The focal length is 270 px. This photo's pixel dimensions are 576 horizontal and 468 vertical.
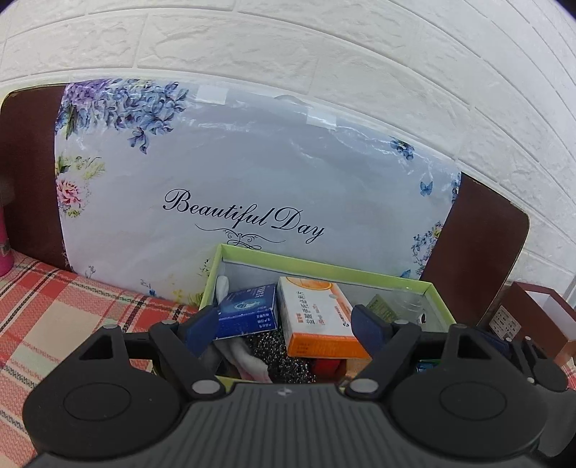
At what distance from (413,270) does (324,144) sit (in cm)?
19.7

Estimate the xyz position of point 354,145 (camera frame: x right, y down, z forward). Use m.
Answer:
(0.070, -0.097, 0.245)

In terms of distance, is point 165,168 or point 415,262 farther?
point 415,262

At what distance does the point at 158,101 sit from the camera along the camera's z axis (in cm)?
21.1

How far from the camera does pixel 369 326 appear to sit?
0.115 metres

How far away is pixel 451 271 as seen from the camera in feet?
1.070

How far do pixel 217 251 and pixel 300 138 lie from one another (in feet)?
0.455

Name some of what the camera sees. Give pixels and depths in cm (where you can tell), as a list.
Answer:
- orange-and-white carton [317, 317]: 21.3 cm
- blue carton [248, 310]: 20.2 cm
- plaid tablecloth [54, 310]

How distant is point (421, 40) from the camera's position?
20.7 cm

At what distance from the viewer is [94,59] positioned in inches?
7.57

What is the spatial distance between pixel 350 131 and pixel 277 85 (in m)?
0.087

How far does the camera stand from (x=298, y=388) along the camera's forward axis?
0.060 meters

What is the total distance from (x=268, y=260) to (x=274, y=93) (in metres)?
0.177

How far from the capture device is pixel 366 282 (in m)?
0.308

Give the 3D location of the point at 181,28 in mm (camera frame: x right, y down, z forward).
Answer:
(-106, -223, 194)

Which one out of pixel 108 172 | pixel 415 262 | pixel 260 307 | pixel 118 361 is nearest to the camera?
pixel 118 361

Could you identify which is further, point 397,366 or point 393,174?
point 393,174

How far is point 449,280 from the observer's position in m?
0.334
